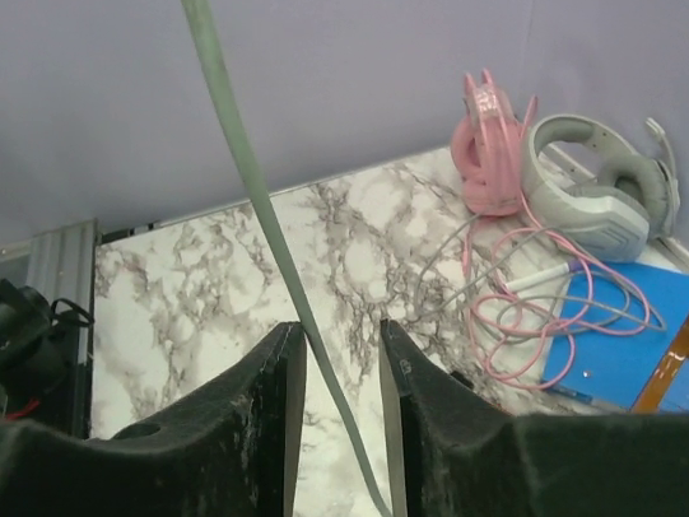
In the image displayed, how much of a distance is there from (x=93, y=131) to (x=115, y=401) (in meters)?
0.381

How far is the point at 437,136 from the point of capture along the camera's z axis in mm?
887

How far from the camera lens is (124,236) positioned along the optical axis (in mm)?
779

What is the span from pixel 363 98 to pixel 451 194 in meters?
0.210

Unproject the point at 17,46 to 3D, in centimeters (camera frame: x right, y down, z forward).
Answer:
(-39.6, -25.6, 61.2)

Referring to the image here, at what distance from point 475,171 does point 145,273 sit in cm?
49.2

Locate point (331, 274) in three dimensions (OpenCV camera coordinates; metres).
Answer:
(-0.016, 0.021, 0.657)

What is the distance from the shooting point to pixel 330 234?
2.334 ft

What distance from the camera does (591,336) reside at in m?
0.521

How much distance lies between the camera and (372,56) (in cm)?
75.6

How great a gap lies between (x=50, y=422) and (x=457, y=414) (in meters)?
0.585

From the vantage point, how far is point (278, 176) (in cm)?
83.7

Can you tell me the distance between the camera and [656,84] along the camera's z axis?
59.7 centimetres

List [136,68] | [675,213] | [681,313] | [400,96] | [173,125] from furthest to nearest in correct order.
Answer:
[400,96] → [173,125] → [136,68] → [675,213] → [681,313]

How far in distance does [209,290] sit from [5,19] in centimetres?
39.5

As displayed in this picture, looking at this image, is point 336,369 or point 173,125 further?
point 173,125

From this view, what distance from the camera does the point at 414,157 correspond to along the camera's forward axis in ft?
2.710

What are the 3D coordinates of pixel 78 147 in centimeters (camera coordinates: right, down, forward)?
(-37.5, -15.7, 71.1)

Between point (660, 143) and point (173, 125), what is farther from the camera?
point (173, 125)

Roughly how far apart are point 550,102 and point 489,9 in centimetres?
17.7

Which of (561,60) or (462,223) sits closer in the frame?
(462,223)

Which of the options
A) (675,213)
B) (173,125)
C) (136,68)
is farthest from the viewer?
(173,125)

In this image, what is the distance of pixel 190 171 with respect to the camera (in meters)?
0.787
